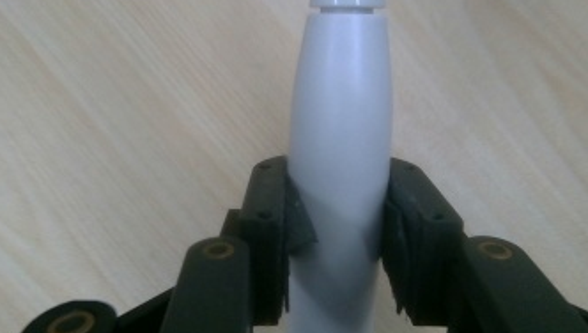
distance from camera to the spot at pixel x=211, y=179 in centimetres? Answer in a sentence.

It's 15.1 cm away.

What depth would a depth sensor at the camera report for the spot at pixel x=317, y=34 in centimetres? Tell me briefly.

About 7.9 cm from the camera.

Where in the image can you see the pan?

This photo doesn't show any pan.

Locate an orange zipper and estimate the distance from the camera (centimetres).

The camera can't see the orange zipper from here.

